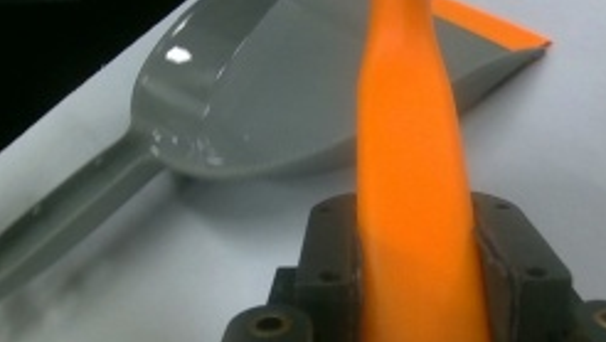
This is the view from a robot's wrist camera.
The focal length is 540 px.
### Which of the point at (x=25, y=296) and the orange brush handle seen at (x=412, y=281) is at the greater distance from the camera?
the point at (x=25, y=296)

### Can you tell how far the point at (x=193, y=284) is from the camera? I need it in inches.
around 8.8 inches

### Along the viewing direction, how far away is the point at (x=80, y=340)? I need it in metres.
around 0.236 metres

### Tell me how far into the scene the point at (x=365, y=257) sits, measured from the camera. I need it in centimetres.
around 8.6 centimetres

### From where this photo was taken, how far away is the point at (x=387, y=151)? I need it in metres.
around 0.093 metres

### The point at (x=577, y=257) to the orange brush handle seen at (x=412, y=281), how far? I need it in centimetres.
around 9.6 centimetres

